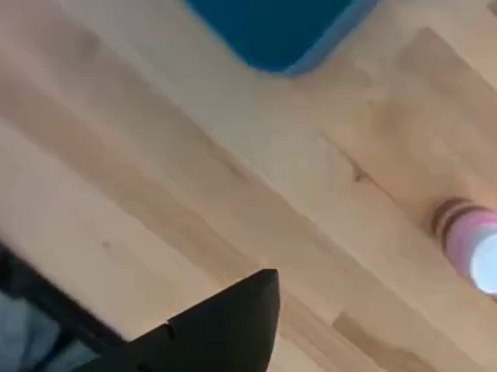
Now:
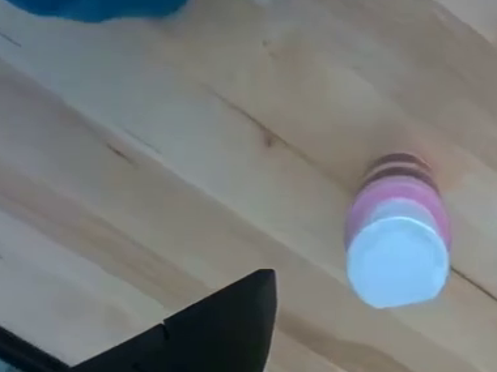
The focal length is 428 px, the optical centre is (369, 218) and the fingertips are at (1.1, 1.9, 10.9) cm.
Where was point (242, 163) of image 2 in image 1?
[334, 191]
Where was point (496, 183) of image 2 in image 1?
out of view
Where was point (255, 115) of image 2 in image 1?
[353, 156]
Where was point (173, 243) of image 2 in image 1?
[261, 247]
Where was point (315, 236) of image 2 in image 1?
[384, 256]
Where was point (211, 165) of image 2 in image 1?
[308, 189]
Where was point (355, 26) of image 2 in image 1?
[440, 102]
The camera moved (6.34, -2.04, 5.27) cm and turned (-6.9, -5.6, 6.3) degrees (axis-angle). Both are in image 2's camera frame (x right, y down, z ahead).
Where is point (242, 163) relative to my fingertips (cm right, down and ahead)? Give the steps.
Same point in image 1: (334, 191)
Lens distortion: small
Corrected for the turn = (334, 191) rotated by (6.9, 5.6, -6.3) degrees = (370, 141)
Disparity in x = 370 - 242 = 128 px
Pixels from centre = 370 - 369 = 1 px
Depth = (focal length * move right - pixels from centre * move ahead) / disparity = (428 * 6.34 - 1 * 5.27) / 128 = (2713.52 - 5.27) / 128 = 2708.25 / 128 = 21.2 cm
Right of the camera = (x - centre x) * depth / focal length = (242 - 369) * 21.2 / 428 = -6.3 cm
Down from the camera = (y - centre y) * depth / focal length = (163 - 218) * 21.2 / 428 = -2.7 cm
From the fingertips = (right, down, depth) - fingertips = (-6.3, -2.7, 21.2) - (1.1, 1.9, 10.9) = (-7.4, -4.6, 10.3) cm
If I closed now, would that point be between the fingertips? no
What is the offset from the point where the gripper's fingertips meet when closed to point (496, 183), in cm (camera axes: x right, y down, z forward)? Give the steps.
Same point in image 1: out of view, so can't triangulate
Estimated depth ~ 20.2 cm
Right of the camera = (x - centre x) * depth / focal length = (496 - 369) * 20.2 / 428 = 6.0 cm
Down from the camera = (y - centre y) * depth / focal length = (183 - 218) * 20.2 / 428 = -1.7 cm
From the fingertips = (right, down, depth) - fingertips = (6.0, -1.7, 20.2) - (1.1, 1.9, 10.9) = (4.9, -3.6, 9.3) cm
If I closed now, would that point be between the fingertips? no
